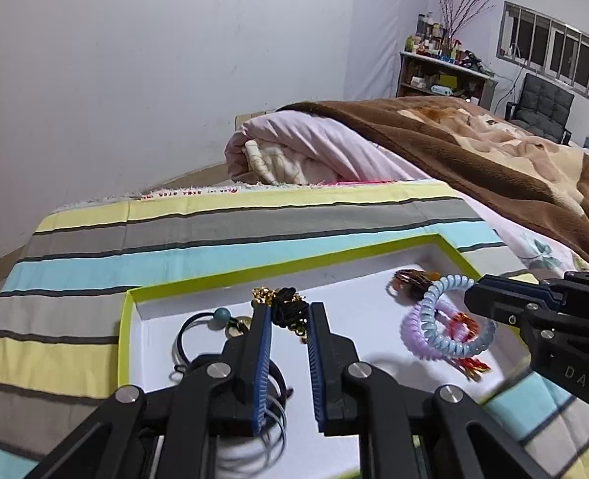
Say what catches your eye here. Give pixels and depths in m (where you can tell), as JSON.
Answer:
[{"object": "light blue spiral hair tie", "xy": [447, 314]}, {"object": "brown blanket", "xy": [511, 161], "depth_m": 0.625}, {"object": "rolled pink quilt", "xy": [302, 147], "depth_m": 0.578}, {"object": "purple spiral tie", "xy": [414, 332]}, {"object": "striped cloth", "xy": [193, 220], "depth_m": 0.309}]

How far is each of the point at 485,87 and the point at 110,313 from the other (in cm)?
241.0

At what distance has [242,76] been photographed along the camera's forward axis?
1.19 metres

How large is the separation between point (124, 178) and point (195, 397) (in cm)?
122.0

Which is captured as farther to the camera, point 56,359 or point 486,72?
point 486,72

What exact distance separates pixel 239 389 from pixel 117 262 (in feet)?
0.78

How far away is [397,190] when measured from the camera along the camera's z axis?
0.39m

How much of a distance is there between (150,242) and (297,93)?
1421 millimetres

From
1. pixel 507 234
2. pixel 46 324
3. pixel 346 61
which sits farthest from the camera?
pixel 346 61

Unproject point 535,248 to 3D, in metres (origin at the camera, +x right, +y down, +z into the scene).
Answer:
(0.404, 0.017, 0.385)

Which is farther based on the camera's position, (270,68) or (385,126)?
(270,68)

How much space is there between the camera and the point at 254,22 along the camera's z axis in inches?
41.81

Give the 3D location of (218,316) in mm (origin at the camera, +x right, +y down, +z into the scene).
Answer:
(-54, 55, 206)

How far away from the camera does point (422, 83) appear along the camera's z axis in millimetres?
1986

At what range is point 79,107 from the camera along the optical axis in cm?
77.9

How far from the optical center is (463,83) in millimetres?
1847

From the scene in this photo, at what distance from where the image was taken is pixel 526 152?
715mm

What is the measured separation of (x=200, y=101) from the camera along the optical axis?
44.08 inches
